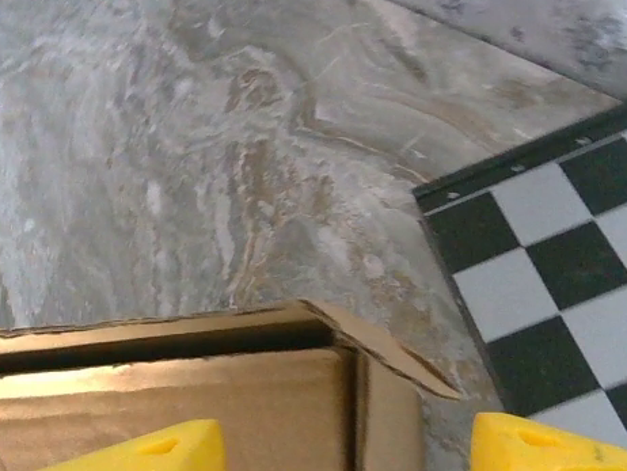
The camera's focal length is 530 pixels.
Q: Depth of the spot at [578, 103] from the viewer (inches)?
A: around 13.7 inches
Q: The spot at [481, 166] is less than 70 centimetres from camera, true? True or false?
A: true
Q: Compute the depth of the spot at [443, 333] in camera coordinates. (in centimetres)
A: around 30.7 centimetres
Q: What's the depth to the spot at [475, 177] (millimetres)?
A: around 300 millimetres
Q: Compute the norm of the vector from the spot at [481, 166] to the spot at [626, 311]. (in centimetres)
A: around 10.9 centimetres
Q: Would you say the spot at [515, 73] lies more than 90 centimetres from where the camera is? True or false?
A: false
